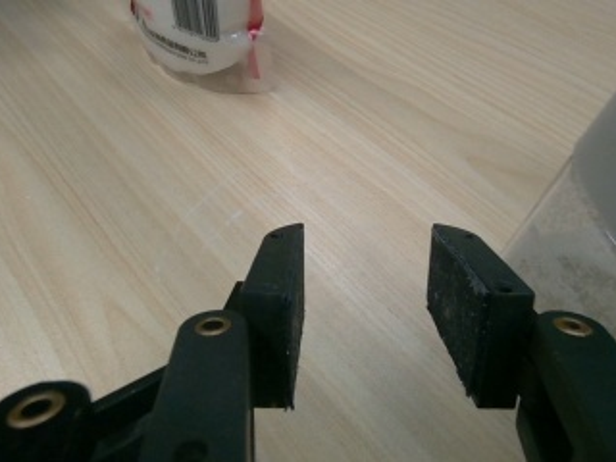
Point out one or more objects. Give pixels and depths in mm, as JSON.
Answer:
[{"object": "pouch", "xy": [195, 31], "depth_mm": 210}]

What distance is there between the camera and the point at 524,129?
0.233m

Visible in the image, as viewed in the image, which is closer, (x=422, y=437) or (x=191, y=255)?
(x=422, y=437)

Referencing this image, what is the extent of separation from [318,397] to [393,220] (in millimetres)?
86

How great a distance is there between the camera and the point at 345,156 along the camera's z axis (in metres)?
0.215

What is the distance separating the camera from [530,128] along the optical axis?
0.767ft

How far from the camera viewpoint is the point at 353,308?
16.5cm

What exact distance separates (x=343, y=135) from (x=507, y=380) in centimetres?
17.0

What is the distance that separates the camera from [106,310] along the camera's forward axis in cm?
16.2

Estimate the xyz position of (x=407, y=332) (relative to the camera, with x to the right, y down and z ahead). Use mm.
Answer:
(39, 39, 160)

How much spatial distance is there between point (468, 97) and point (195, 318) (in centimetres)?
23.2

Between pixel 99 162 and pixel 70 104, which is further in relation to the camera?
pixel 70 104

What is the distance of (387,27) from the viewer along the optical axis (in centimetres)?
29.2

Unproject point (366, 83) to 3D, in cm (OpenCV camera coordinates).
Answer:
(3.6, -9.0, 25.2)

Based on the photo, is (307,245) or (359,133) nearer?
(307,245)

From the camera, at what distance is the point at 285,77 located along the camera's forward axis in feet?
0.828

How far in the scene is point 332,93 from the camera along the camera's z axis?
245 millimetres

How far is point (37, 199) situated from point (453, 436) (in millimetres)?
197
